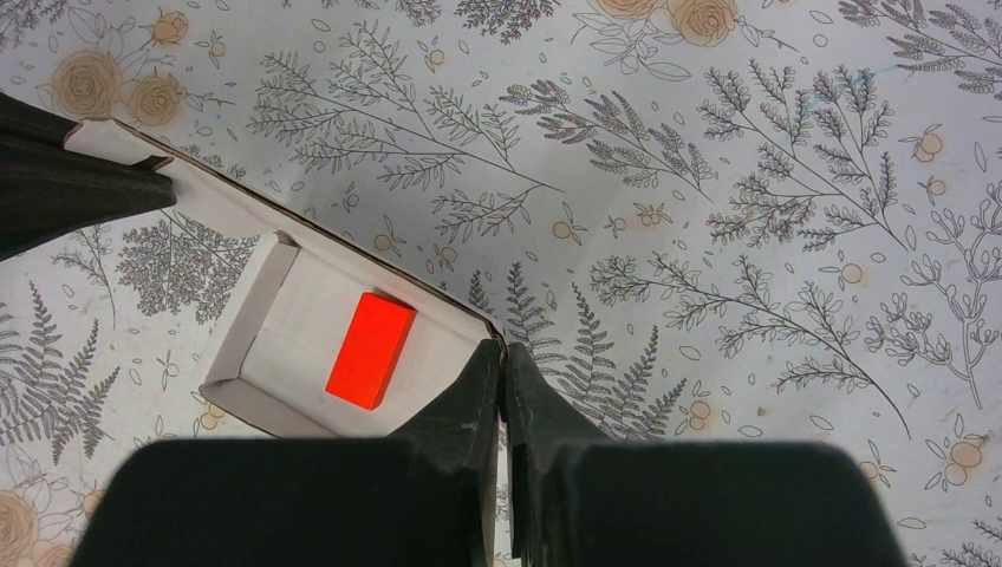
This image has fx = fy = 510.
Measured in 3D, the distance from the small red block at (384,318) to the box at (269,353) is 6.9 cm.
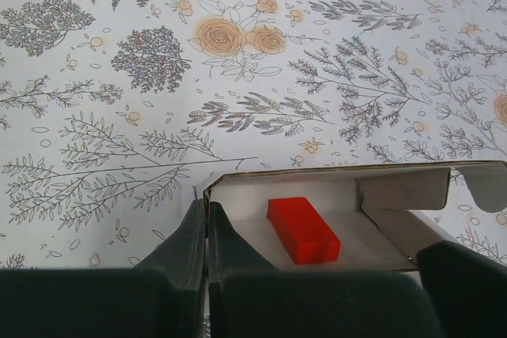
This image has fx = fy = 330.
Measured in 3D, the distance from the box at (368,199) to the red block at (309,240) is 6.5 cm.
